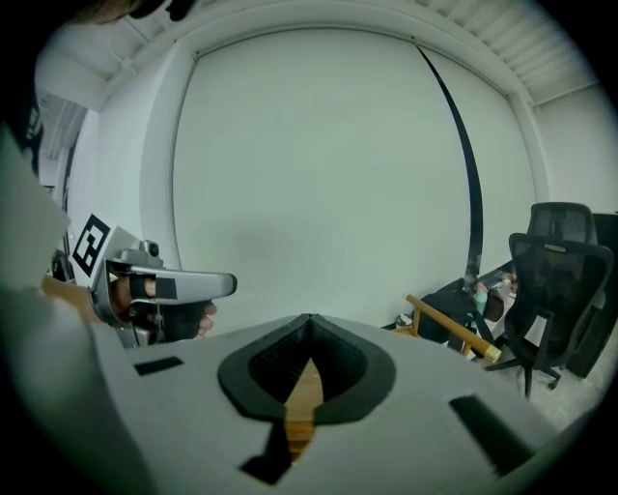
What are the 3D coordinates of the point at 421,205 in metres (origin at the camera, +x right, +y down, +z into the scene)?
(0.559, -0.187, 0.633)

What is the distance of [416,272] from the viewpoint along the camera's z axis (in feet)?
2.225

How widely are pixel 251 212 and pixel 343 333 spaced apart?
2.004 ft

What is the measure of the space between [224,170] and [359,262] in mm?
745

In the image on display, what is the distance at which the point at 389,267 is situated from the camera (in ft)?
2.183

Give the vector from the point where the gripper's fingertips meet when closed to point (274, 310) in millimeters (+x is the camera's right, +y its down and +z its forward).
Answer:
(-166, 268, 531)

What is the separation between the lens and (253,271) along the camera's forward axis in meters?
0.616

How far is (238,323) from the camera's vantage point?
62.7cm

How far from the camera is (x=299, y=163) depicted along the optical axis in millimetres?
587

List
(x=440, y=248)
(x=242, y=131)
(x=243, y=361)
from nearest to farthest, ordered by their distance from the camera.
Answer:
(x=243, y=361) → (x=242, y=131) → (x=440, y=248)

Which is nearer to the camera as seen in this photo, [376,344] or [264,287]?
[376,344]

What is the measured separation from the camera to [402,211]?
24.94 inches

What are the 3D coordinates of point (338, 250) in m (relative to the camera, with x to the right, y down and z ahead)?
(0.118, 0.039, 0.641)

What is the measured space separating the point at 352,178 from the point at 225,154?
59.4 centimetres

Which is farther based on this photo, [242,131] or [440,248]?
[440,248]

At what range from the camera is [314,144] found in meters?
0.579

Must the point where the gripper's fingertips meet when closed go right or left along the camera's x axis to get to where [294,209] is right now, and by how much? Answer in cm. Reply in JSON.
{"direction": "left", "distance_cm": 6.8}

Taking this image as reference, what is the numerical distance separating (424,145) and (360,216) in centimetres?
56.5

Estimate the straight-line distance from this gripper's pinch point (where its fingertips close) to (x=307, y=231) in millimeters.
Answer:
526

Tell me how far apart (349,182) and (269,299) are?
0.634 metres

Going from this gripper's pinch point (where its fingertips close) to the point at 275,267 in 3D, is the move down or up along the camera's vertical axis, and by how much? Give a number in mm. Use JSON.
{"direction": "down", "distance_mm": 57}

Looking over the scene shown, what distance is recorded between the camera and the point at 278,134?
56.6cm

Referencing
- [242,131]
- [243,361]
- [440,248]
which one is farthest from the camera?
[440,248]

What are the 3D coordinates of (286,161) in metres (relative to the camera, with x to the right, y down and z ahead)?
(-0.110, -0.347, 0.583)

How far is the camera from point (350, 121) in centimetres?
56.8

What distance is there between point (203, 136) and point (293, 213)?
2.060ft
